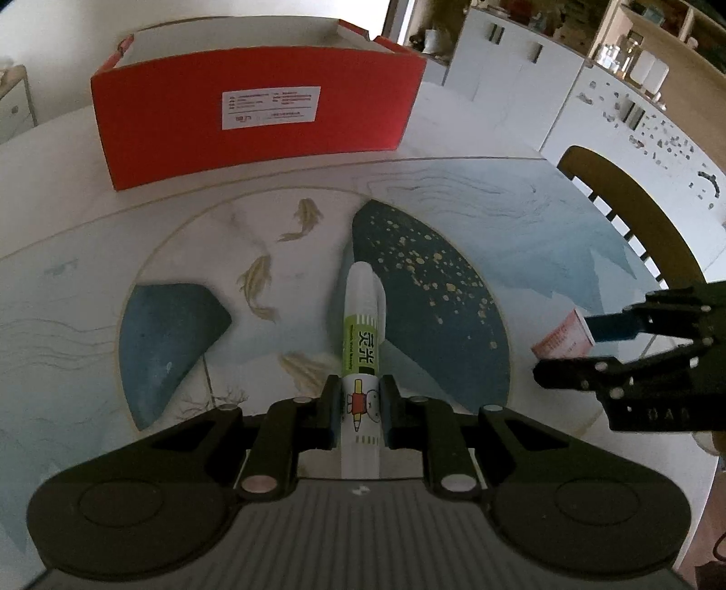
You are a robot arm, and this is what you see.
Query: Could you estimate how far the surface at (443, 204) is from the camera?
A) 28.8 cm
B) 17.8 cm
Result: A)
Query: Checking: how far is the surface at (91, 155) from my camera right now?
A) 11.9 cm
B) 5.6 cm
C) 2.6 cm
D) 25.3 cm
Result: D)
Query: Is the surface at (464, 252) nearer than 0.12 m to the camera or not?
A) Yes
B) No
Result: B)
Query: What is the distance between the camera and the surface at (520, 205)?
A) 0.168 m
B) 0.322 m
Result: B)
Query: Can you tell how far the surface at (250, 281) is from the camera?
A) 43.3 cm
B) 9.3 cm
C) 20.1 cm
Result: C)
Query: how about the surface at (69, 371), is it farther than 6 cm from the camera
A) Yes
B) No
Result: A)
